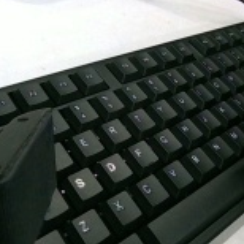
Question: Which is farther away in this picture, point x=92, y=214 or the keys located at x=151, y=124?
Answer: keys located at x=151, y=124

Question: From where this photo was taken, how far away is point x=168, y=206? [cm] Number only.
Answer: 17.8

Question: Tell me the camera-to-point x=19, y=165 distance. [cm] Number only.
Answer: 7.5

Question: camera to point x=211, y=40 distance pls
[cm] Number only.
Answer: 28.3

